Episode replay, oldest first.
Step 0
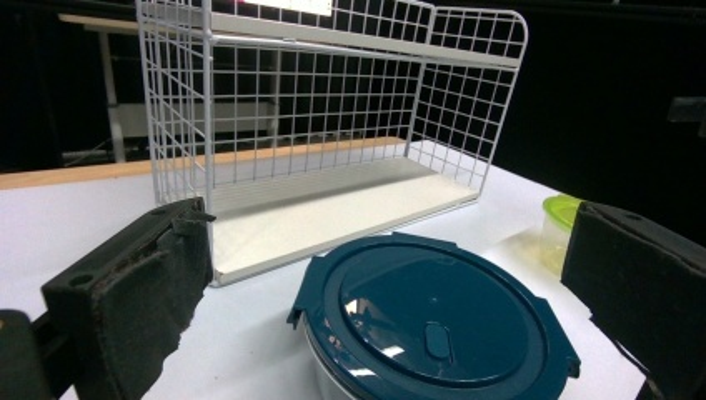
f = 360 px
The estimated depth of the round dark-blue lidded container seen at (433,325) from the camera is 19.3cm.
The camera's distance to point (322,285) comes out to 21.2cm.
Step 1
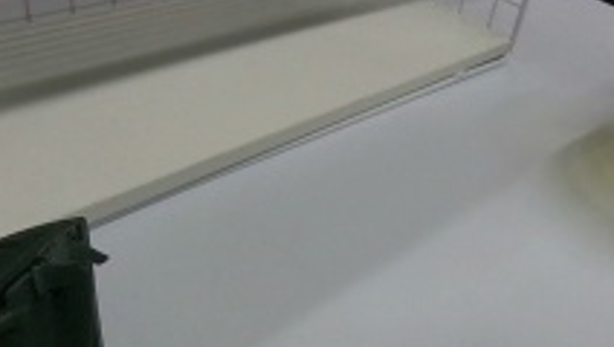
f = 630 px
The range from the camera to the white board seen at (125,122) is 29.9cm.
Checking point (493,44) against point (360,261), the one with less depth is point (360,261).
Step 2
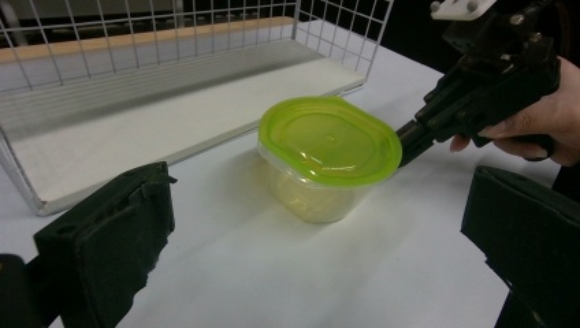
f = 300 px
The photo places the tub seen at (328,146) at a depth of 22.4cm.
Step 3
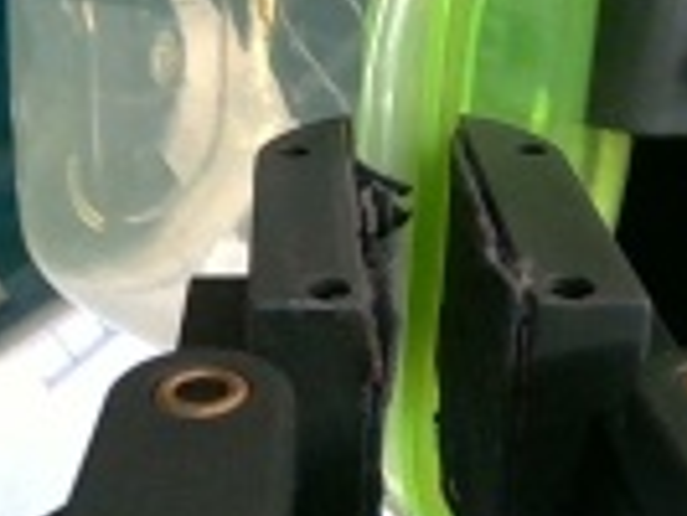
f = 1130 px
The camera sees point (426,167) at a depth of 11.0cm.
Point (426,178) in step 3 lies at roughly 11.1cm from the camera.
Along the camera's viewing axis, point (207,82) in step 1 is 33.7cm out.
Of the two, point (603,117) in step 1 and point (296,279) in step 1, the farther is point (603,117) in step 1.
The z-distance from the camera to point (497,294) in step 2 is 21.2cm.
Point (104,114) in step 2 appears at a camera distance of 27.2cm.
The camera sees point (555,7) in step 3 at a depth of 17.8cm.
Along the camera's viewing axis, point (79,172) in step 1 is 26.9cm out.
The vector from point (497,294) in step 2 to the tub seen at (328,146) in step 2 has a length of 16.1cm.
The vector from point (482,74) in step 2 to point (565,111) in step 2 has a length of 7.3cm.
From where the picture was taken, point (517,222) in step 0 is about 48.8cm away.
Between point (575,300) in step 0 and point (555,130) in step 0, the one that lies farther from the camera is point (555,130) in step 0.
